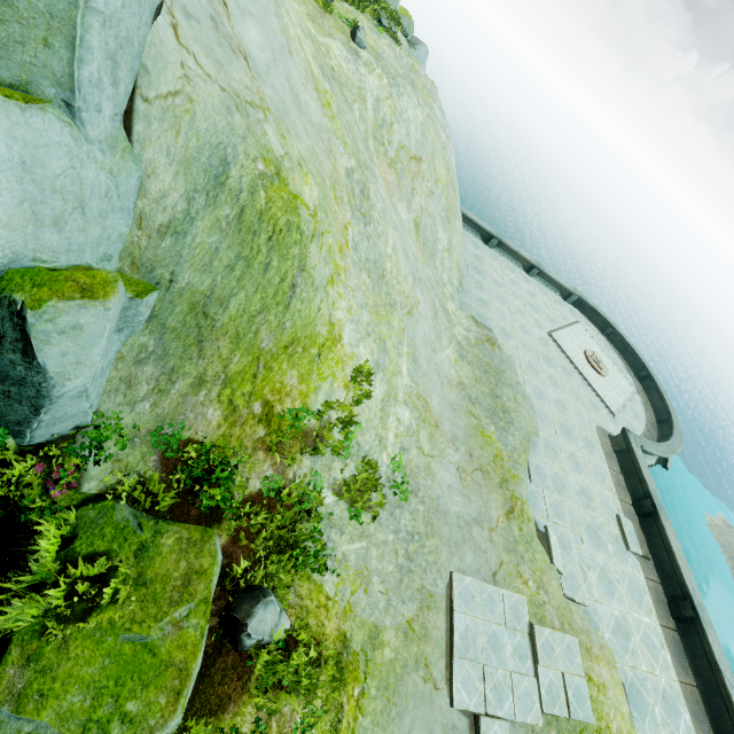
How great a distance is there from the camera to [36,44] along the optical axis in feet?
10.2

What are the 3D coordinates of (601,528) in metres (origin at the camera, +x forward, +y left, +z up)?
(13.82, -8.83, -6.07)

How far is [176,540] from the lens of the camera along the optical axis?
17.6 ft

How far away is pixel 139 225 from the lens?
4.87 meters

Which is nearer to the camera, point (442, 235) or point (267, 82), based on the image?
point (267, 82)

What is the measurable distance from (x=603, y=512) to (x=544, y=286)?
16154 millimetres

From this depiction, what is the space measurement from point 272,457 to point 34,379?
3842 millimetres

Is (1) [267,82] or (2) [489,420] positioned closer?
(1) [267,82]

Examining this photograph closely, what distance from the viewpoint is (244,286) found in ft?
18.5

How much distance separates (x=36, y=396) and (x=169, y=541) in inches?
103

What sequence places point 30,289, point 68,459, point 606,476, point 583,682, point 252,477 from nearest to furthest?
point 30,289 < point 68,459 < point 252,477 < point 583,682 < point 606,476

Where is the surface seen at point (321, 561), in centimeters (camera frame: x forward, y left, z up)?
(652, 80, -345)

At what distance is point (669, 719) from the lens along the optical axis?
10539mm

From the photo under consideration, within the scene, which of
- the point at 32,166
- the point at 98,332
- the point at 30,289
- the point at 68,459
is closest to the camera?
the point at 32,166

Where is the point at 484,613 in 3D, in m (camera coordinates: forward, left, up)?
(8.52, -2.73, -5.71)

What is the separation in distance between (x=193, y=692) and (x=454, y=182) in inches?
790

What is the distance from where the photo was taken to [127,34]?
3.64 metres

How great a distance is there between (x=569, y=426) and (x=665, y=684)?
892 centimetres

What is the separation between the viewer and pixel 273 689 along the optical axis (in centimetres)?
520

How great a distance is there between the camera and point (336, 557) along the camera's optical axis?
7.32m

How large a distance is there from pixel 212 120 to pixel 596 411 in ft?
68.2

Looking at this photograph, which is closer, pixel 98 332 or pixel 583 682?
pixel 98 332

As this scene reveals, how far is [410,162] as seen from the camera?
44.4ft
